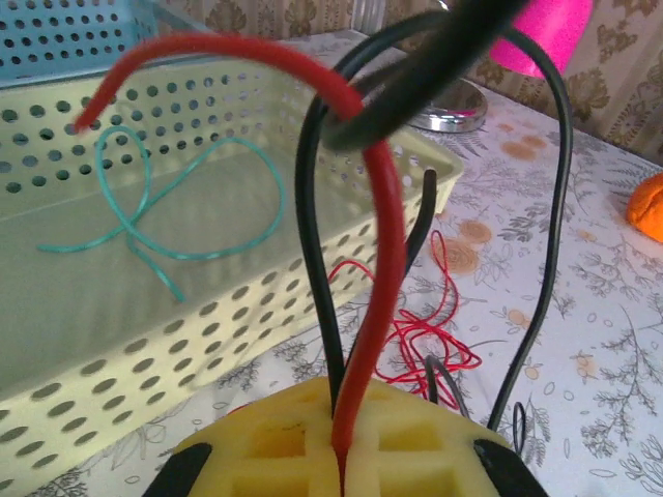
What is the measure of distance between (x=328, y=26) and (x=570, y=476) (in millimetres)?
728

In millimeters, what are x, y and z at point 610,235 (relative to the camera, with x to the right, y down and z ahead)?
(249, -12, 360)

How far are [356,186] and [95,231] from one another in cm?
19.2

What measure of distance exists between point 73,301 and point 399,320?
0.197 meters

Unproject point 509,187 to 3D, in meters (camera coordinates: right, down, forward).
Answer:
(0.171, -0.060, 0.395)

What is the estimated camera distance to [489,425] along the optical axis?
0.207 m

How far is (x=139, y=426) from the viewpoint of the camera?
0.189 metres

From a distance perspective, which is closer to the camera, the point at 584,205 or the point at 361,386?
the point at 361,386

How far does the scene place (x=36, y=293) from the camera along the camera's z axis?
0.234m

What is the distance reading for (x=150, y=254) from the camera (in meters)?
0.268

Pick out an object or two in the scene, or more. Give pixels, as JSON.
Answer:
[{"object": "green cable", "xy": [207, 223]}, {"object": "red cable", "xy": [390, 259]}]

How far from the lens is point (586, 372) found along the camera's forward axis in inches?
9.86

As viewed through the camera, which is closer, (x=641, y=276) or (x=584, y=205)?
(x=641, y=276)

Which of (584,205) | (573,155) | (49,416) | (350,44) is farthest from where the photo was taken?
(350,44)

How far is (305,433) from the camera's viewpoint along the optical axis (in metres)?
0.069

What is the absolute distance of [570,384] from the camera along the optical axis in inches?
9.53

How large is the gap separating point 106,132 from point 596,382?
36.2cm

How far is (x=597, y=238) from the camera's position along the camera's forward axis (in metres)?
0.354
